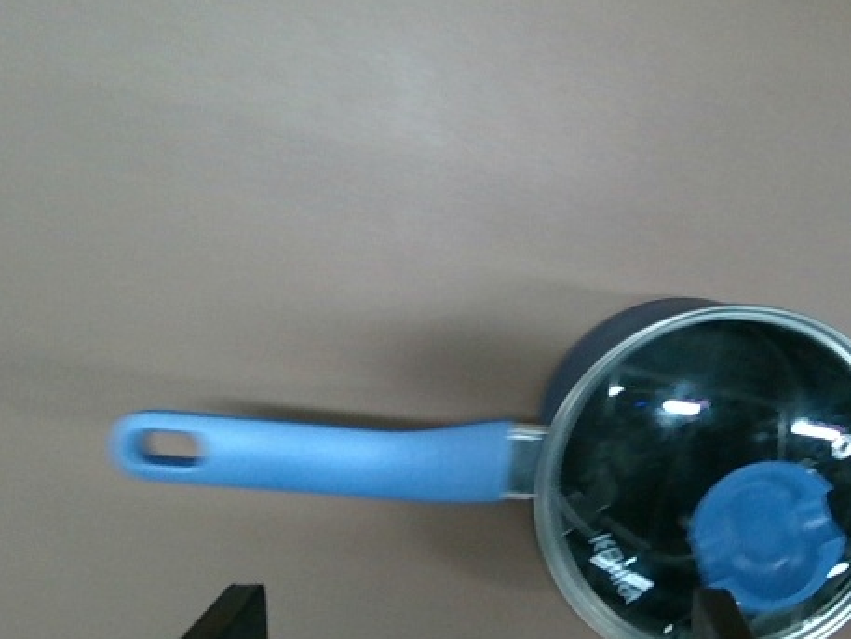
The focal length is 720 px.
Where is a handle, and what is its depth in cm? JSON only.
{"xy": [457, 464], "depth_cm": 31.9}
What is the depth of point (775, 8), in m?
0.381
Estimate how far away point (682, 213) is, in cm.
39.5
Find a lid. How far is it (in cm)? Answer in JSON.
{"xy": [730, 451], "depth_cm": 32.5}
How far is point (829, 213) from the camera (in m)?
0.400
